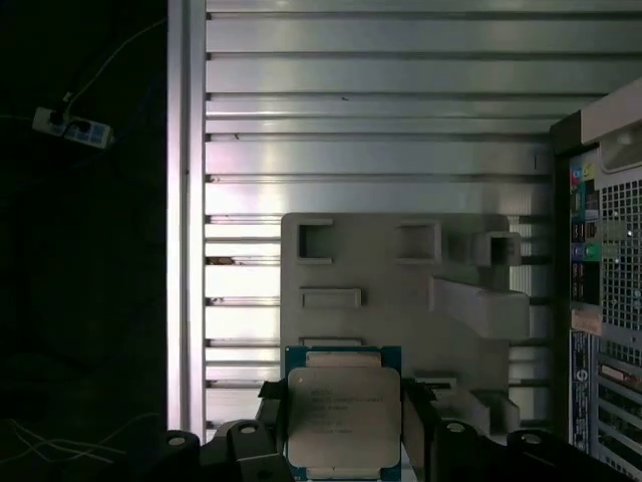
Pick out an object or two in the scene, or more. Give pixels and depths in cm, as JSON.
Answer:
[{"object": "cpu", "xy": [341, 416], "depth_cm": 14.4}]

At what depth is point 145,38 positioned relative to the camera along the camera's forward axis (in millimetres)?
1192

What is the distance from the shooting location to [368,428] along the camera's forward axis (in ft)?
0.474

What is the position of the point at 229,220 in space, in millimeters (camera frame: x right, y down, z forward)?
(-89, -25, 385)

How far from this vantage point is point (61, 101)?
3.908ft

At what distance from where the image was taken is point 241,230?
382mm

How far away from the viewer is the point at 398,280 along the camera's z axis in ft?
1.229

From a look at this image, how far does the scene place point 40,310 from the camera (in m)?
1.171

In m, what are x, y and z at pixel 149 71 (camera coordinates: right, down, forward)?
(-0.518, -0.527, 1.191)

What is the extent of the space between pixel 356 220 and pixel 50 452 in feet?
4.423

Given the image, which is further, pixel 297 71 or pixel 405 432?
pixel 297 71

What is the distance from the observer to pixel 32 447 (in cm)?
119.1

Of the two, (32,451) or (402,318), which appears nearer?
(402,318)

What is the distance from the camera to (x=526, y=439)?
0.104 meters

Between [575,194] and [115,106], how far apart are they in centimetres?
124.5

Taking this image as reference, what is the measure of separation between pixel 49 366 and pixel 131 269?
384mm

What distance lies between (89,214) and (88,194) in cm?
6.0

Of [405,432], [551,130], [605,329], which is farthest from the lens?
[551,130]
